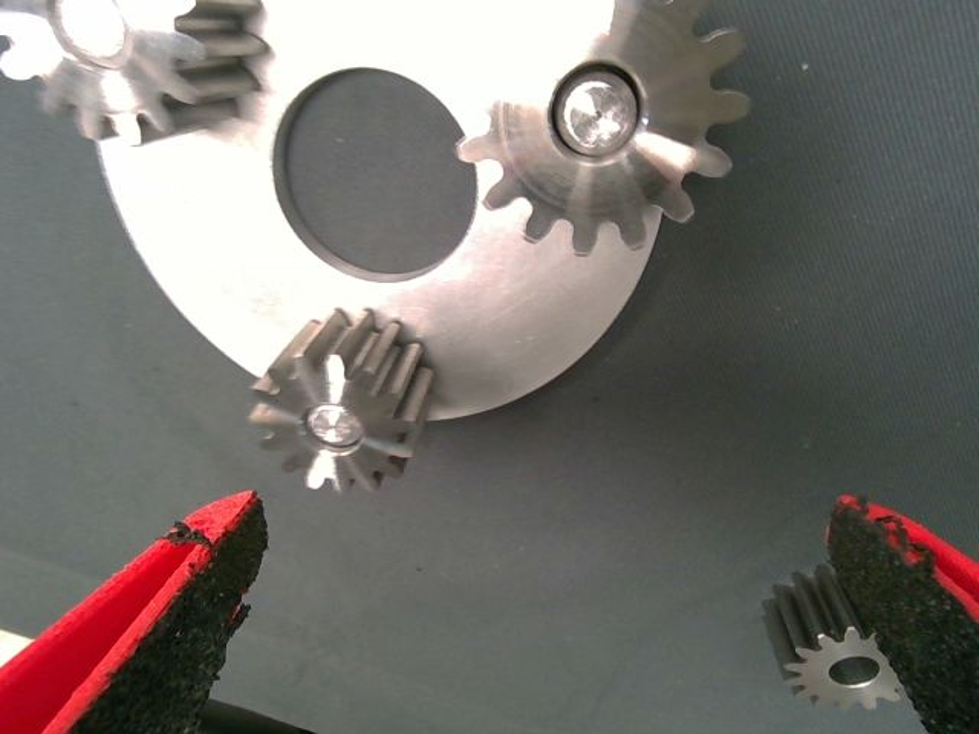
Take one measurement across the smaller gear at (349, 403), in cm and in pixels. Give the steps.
True span ≈ 4.2 cm
Endpoints: (294, 470), (399, 345)
Span in the image = √((399 − 294)² + (470 − 345)²) = 163 px
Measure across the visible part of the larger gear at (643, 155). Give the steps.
True span ≈ 3.3 cm
Endpoints: (570, 69), (692, 213)
Span in the image = √((692 − 570)² + (213 − 69)²) = 189 px
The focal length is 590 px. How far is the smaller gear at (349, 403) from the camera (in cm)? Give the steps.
Distance = focal length × true span / span in the image = 590 × 4.2 / 163 = 15.2 cm
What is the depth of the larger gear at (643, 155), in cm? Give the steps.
Distance = focal length × true span / span in the image = 590 × 3.3 / 189 = 10.3 cm
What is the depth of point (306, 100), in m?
0.138
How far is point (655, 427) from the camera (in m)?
0.176
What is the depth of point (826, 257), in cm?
14.6
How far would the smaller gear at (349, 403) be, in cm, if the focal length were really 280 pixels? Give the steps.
Distance = focal length × true span / span in the image = 280 × 4.2 / 163 = 7.2 cm
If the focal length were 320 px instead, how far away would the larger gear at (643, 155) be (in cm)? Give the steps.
Distance = focal length × true span / span in the image = 320 × 3.3 / 189 = 5.6 cm
